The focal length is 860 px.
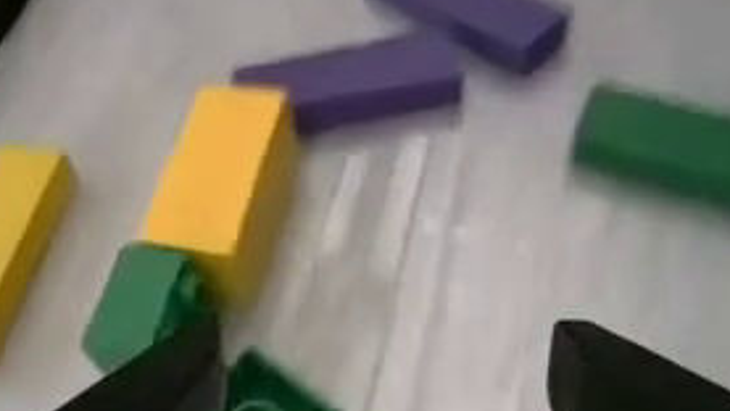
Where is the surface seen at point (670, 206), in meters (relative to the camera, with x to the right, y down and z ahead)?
(0.091, 0.001, 0.265)

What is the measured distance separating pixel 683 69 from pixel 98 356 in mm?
210

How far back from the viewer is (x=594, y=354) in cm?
9.4

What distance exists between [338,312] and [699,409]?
6.99 inches

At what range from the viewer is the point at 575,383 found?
0.10 metres

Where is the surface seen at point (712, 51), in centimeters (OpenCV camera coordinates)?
(11.6, -5.2, 29.9)

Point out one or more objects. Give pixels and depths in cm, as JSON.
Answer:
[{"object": "loose blocks", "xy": [225, 188], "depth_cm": 24.4}]

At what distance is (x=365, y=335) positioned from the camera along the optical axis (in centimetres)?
24.8

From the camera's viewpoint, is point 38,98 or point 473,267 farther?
point 38,98

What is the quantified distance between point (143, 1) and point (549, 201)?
18.2cm

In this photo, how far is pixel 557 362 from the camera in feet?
0.34

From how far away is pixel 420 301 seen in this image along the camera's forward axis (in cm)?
25.3

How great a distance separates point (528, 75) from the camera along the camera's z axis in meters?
0.30

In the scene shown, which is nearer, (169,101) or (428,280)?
(428,280)

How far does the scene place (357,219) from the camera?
0.27 m

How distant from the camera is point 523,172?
10.90 inches

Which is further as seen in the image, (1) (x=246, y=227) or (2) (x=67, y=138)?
(2) (x=67, y=138)

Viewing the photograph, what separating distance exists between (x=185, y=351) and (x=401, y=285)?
168mm
